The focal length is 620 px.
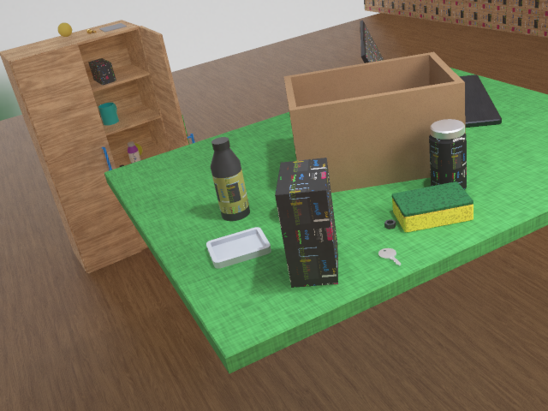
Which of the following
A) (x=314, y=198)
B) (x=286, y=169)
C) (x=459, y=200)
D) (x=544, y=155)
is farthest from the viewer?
(x=544, y=155)

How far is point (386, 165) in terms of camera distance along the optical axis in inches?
43.69

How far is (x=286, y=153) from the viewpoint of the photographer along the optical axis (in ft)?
4.323

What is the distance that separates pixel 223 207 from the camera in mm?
1091

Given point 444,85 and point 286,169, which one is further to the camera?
point 444,85

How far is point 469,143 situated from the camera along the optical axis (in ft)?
4.009

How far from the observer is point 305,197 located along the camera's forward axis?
0.821 metres

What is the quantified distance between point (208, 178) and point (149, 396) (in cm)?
105.2

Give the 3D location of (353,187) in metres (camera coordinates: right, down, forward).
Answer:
(0.145, -0.034, 1.128)

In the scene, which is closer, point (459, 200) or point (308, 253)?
point (308, 253)

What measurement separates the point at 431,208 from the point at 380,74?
37.2 cm

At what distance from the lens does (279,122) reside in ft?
4.864

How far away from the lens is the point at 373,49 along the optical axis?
1.428 meters

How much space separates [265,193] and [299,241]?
1.069ft

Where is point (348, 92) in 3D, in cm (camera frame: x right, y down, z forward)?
(15.0, -22.8, 123.6)

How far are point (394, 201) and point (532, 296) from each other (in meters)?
1.382

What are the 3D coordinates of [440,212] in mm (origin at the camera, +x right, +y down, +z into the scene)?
(261, 11, 964)

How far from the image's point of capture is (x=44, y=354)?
229.7 cm

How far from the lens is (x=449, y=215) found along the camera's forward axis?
0.968 metres

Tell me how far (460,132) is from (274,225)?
1.129 ft

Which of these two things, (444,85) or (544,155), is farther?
(544,155)

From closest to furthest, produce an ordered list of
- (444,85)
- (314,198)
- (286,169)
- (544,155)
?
(314,198)
(286,169)
(444,85)
(544,155)

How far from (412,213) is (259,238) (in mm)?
253
